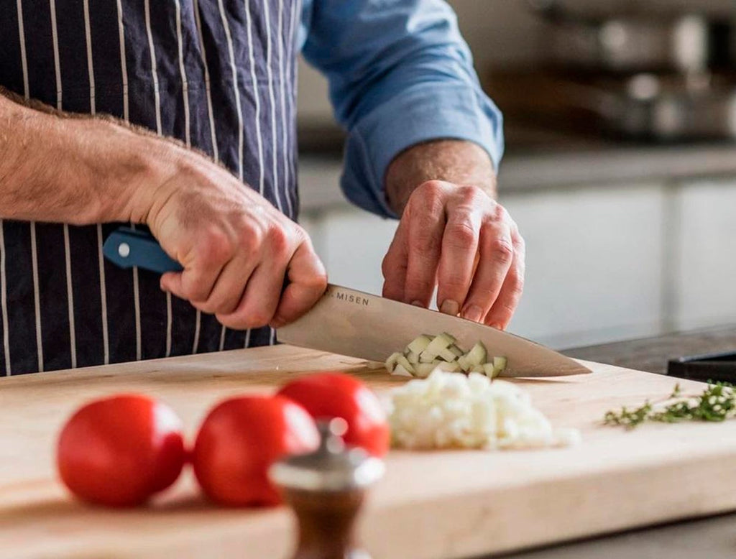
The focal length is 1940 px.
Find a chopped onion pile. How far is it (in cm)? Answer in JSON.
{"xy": [468, 414], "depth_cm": 106.7}
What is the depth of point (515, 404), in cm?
107.8
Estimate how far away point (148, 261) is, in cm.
129.5
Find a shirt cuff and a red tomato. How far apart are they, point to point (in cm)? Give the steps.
Shirt cuff: at (411, 131), depth ≈ 151.0 cm
Red tomato: at (120, 450), depth ≈ 96.6 cm
Gap across the image ≈ 25.5 cm
Depth gap = 151.0 - 96.6 = 54.4 cm
Distance = sqrt(gap across the image^2 + depth gap^2) = sqrt(25.5^2 + 54.4^2) = 60.1 cm
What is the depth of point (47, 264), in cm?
132.0
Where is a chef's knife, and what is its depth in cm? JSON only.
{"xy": [367, 319], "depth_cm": 129.3}
